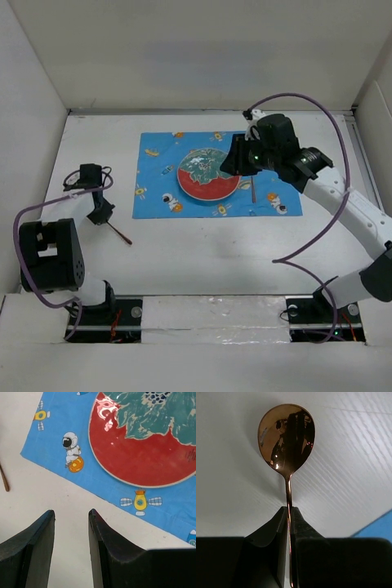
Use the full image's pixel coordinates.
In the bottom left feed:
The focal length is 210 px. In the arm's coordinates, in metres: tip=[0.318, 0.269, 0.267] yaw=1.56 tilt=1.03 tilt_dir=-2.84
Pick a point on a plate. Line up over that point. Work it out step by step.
Plate: pixel (160, 438)
Going straight down, the gripper lands at: (138, 506)
Gap right in the image ≈ 0.043 m
Gap up in the image ≈ 0.110 m
Image right, in the arm's axes = (cos(yaw), sin(yaw)) = (cos(1.56), sin(1.56)) = (0.011, 1.000)
Image up, in the arm's axes = (-sin(yaw), cos(yaw)) = (-1.000, 0.011)
Move = gap right × image right + gap up × image up = 0.043 × (0.011, 1.000) + 0.110 × (-1.000, 0.011) = (-0.110, 0.044) m
Target = tip + move = (0.318, 0.269) + (-0.110, 0.044) = (0.208, 0.313) m
Distance to move = √((-0.110)² + 0.044²) = 0.118 m
Already lined up (within 0.02 m)? 0.118 ≥ 0.02, so no
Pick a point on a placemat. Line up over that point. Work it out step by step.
Placemat: pixel (62, 418)
Going straight down, the gripper lands at: (138, 506)
Gap right in the image ≈ -0.150 m
Gap up in the image ≈ 0.185 m
Image right, in the arm's axes = (cos(yaw), sin(yaw)) = (cos(1.56), sin(1.56)) = (0.011, 1.000)
Image up, in the arm's axes = (-sin(yaw), cos(yaw)) = (-1.000, 0.011)
Move = gap right × image right + gap up × image up = -0.150 × (0.011, 1.000) + 0.185 × (-1.000, 0.011) = (-0.187, -0.148) m
Target = tip + move = (0.318, 0.269) + (-0.187, -0.148) = (0.131, 0.121) m
Distance to move = √((-0.187)² + (-0.148)²) = 0.238 m
Already lined up (within 0.02 m)? 0.238 ≥ 0.02, so no
